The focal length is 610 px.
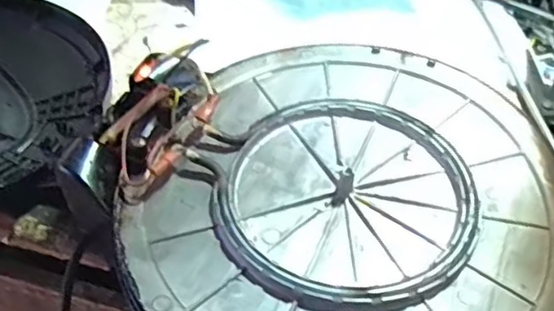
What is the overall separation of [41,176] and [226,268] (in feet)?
0.580

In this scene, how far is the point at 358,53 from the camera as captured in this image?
1.532ft

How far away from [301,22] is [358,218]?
30.8 centimetres

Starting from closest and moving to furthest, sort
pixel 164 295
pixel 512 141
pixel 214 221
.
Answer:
1. pixel 164 295
2. pixel 214 221
3. pixel 512 141

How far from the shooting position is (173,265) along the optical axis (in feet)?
1.113

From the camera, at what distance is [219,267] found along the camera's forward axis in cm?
33.9

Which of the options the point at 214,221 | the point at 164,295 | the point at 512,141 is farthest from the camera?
the point at 512,141

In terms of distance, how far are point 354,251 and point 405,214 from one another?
0.042 m

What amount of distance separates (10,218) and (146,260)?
16.7cm

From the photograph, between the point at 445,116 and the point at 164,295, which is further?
the point at 445,116

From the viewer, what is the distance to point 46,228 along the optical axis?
42.5 centimetres

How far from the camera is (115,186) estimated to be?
0.373 m

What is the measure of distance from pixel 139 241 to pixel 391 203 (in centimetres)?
15.3

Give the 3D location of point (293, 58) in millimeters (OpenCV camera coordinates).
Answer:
(11, -71, 463)

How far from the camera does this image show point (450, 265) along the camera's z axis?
13.38 inches

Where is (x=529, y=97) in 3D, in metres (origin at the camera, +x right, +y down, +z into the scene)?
(0.213, -0.047, 0.539)

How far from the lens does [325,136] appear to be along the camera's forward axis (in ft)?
1.346

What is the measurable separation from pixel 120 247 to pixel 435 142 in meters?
0.211

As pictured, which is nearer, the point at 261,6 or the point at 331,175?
the point at 331,175

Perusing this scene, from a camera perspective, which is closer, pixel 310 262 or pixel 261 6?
pixel 310 262

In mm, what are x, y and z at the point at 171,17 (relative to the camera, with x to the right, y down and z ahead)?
(-112, -143, 649)

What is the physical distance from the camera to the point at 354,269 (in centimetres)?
33.9

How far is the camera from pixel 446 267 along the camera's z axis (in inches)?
13.32
